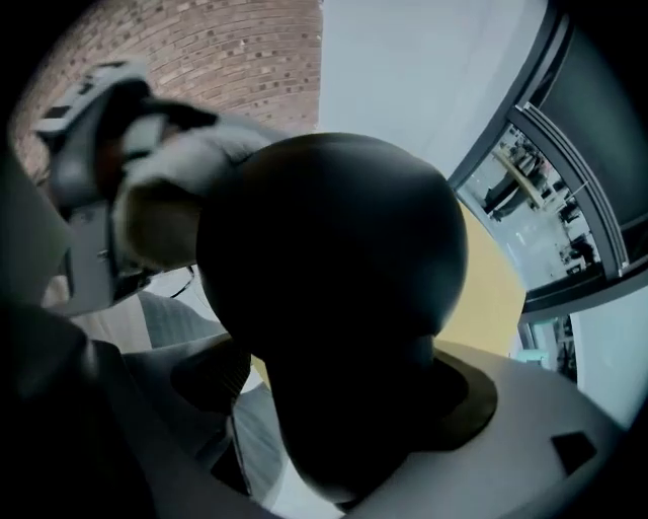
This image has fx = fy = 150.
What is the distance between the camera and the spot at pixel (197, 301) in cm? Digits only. 90.9
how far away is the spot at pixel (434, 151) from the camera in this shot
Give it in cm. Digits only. 47.0
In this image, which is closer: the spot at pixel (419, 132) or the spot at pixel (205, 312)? spot at pixel (419, 132)
